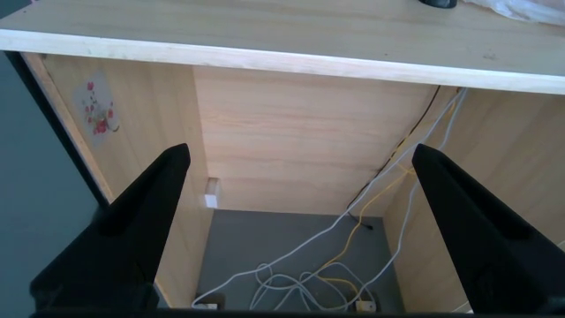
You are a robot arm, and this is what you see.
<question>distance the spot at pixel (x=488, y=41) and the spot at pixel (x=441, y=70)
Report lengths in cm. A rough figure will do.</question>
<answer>11 cm</answer>
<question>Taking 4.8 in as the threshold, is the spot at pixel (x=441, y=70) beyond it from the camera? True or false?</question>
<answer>True</answer>
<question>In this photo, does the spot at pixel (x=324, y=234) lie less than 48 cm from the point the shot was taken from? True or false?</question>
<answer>False</answer>
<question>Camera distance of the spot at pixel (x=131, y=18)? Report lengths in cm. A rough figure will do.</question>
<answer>27 cm</answer>
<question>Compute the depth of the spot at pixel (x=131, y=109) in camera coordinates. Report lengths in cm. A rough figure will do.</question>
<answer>45 cm</answer>
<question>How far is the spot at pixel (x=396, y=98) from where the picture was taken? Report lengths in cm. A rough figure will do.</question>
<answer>85 cm</answer>
